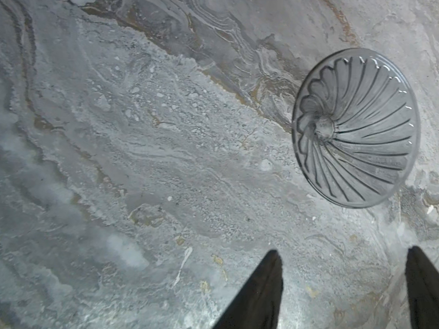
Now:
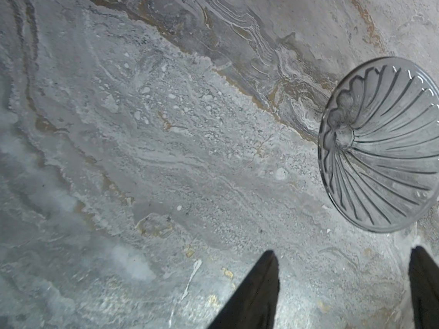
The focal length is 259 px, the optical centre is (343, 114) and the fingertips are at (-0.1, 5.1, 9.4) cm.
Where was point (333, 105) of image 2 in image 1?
[305, 93]
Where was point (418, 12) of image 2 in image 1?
[391, 12]
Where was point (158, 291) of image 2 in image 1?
[152, 278]
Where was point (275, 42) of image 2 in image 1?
[256, 43]
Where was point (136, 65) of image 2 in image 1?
[126, 68]
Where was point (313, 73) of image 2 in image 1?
[293, 71]
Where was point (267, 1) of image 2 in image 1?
[246, 6]
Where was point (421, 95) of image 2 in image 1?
[389, 83]
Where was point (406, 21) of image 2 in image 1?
[380, 20]
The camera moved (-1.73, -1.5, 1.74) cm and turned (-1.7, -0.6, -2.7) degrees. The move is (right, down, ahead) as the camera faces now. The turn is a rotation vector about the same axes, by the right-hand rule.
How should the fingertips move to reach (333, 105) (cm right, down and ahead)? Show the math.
Match in image 1: (305, 93)
Lens distortion: small
With the camera's turn undone = (305, 93) rotated by (1.7, 0.6, 2.7) degrees = (309, 84)
Disparity in x = 309 - 333 = -24 px
Pixels from centre = 309 - 343 = -34 px
Depth = (focal length * move right - pixels from centre * move ahead) / disparity = (259 * (-1.73) - (-34) * 1.74) / (-24) = (-448.07 - (-59.16)) / (-24) = -388.91 / (-24) = 16.2 cm
Right of the camera = (x - centre x) * depth / focal length = (333 - 343) * 16.2 / 259 = -0.6 cm
Down from the camera = (y - centre y) * depth / focal length = (105 - 114) * 16.2 / 259 = -0.6 cm
Offset = (right, down, depth) - fingertips = (-0.6, -0.6, 16.2) - (-0.1, 5.1, 9.4) = (-0.5, -5.7, 6.8) cm
Between the fingers? no
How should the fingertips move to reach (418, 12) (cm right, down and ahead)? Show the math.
Match in image 1: (391, 12)
Lens distortion: small
With the camera's turn undone = (391, 12) rotated by (1.7, 0.6, 2.7) degrees = (399, 5)
Disparity in x = 399 - 418 = -19 px
Pixels from centre = 399 - 343 = 56 px
Depth = (focal length * move right - pixels from centre * move ahead) / disparity = (259 * (-1.73) - 56 * 1.74) / (-19) = (-448.07 - 97.44) / (-19) = -545.51 / (-19) = 28.7 cm
Right of the camera ≈ 8.3 cm
Down from the camera ≈ -10.6 cm
Offset = (right, down, depth) - fingertips = (8.3, -10.6, 28.7) - (-0.1, 5.1, 9.4) = (8.4, -15.7, 19.3) cm
Between the fingers? no
